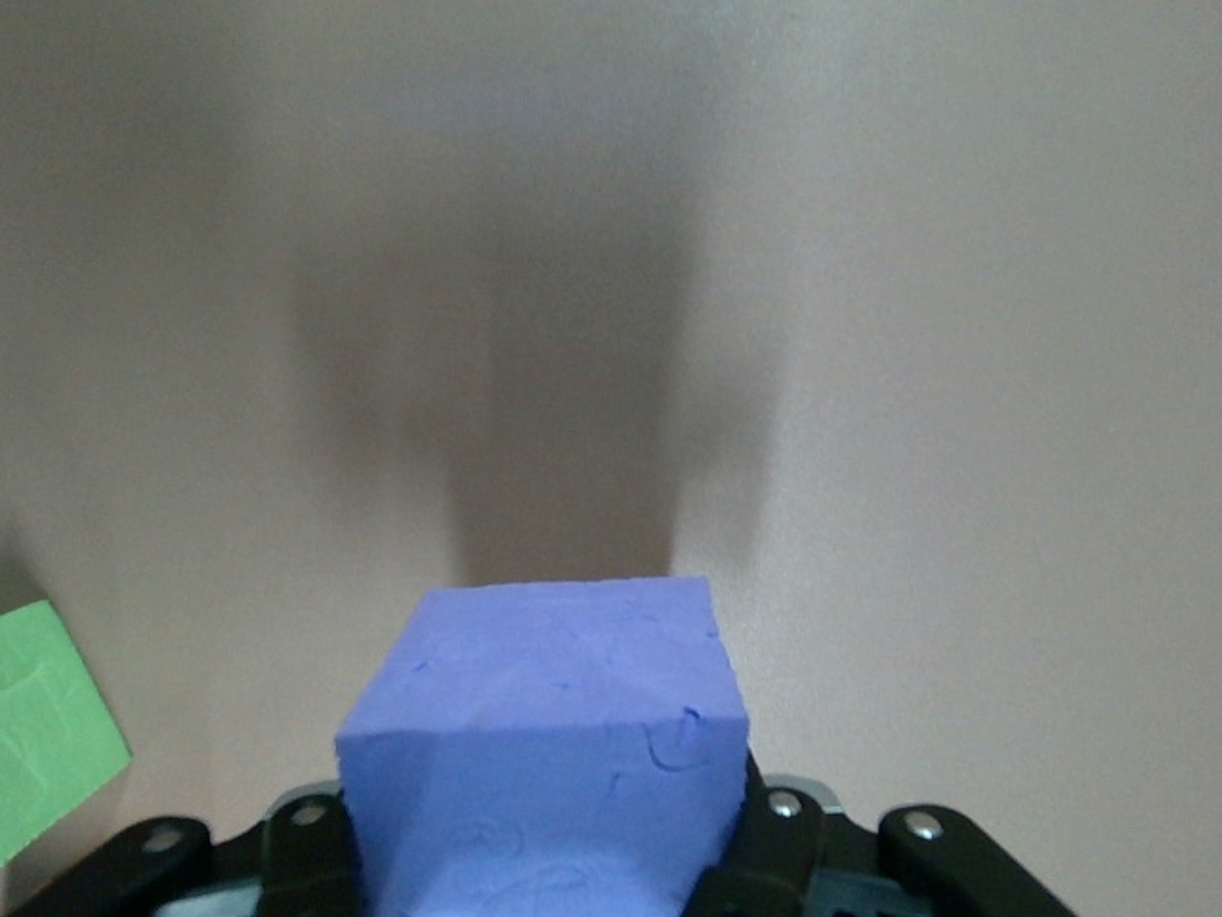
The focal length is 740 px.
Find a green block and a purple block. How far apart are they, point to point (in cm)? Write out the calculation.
Green block: pixel (62, 744), depth ≈ 21.7 cm
Purple block: pixel (541, 749), depth ≈ 10.2 cm
Difference in the image plane ≈ 16.0 cm
Depth difference = 21.7 − 10.2 = 11.5 cm
Distance = √(difference in the image plane² + depth difference²) = √(16.0² + 11.5²) = 19.7 cm
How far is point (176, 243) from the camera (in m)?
0.220
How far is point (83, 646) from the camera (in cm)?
23.3
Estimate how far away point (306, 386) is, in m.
0.224
